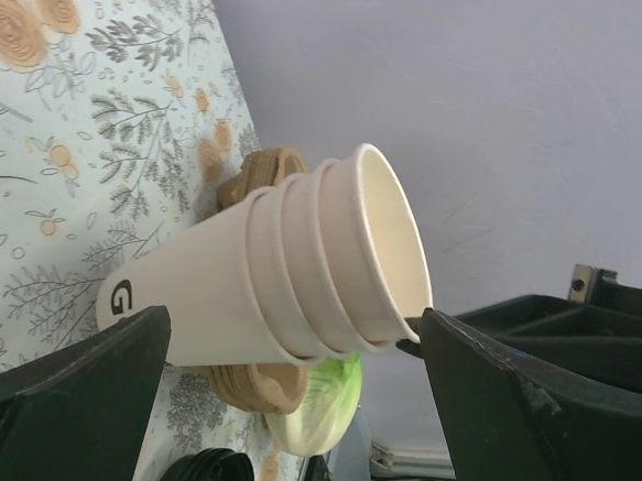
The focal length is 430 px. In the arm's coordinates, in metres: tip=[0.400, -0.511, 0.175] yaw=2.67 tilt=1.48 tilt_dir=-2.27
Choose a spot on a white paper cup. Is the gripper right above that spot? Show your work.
White paper cup: at (381, 297)
Spot straight below the gripper: (2, 353)
Gap right in the image ~ 0.010 m
Gap up in the image ~ 0.007 m
Image right, in the arm's axes = (cos(yaw), sin(yaw)) = (cos(2.67), sin(2.67)) = (-0.891, 0.454)
Image up, in the arm's axes = (-sin(yaw), cos(yaw)) = (-0.454, -0.891)
Move = gap right * image right + gap up * image up = 0.010 * (-0.891, 0.454) + 0.007 * (-0.454, -0.891) = (-0.012, -0.002) m
New position = tip + move = (0.400, -0.511) + (-0.012, -0.002) = (0.388, -0.513) m
Length of the move = sqrt((-0.012)**2 + (-0.002)**2) = 0.012 m
Lined up (within 0.02 m)? 0.012 < 0.02, so yes
